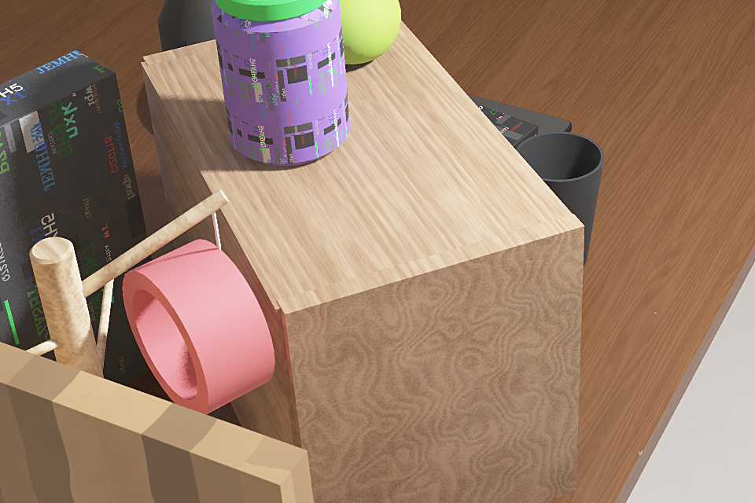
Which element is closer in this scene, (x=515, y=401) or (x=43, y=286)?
(x=43, y=286)

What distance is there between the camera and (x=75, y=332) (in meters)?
0.88

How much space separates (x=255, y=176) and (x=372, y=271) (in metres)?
0.14

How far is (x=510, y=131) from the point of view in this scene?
1367 mm

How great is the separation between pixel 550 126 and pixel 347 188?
52.8cm

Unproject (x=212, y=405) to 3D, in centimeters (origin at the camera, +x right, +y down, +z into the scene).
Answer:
(-10.0, 9.4, 88.8)

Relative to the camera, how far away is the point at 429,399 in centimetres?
98.4

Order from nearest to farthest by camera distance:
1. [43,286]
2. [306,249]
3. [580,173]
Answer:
[43,286]
[306,249]
[580,173]

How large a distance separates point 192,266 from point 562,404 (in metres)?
0.30

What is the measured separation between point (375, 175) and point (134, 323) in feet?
0.65

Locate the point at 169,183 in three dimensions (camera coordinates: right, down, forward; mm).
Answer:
(-168, -55, 1186)

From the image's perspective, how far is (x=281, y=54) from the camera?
0.96 m

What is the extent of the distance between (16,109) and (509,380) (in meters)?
0.40

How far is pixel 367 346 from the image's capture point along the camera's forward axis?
93.6cm

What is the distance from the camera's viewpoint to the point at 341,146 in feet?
3.41

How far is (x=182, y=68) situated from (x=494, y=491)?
1.323 feet

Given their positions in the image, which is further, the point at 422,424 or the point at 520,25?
the point at 520,25

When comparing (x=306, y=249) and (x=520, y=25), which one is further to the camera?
(x=520, y=25)

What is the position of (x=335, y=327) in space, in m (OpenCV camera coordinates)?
(-0.026, 0.047, 0.916)

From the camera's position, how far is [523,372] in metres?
1.00

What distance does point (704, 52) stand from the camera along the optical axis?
1.60m

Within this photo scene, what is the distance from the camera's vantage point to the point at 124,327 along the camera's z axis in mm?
1194

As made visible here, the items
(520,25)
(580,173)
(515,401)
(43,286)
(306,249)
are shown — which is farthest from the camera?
(520,25)
